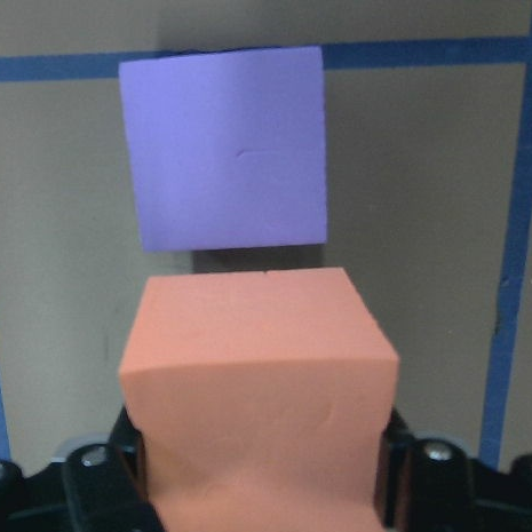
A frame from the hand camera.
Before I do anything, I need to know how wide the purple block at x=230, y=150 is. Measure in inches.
I'd put it at 2 in.
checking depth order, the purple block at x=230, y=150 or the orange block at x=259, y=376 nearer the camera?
The closer one is the orange block.
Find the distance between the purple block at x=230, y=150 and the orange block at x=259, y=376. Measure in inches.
Approximately 3 in.
